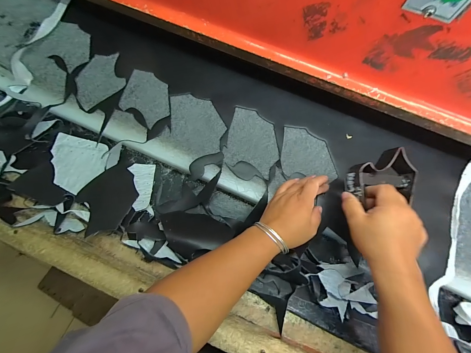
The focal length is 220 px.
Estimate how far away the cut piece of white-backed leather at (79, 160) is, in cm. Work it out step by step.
Opposite edges: (74, 136), (74, 195)
Real span ≈ 11.4 cm
Span in pixels = 195 - 136 = 59 px
Depth = focal length * real span / span in pixels = 220 * 11.4 / 59 = 42.5 cm
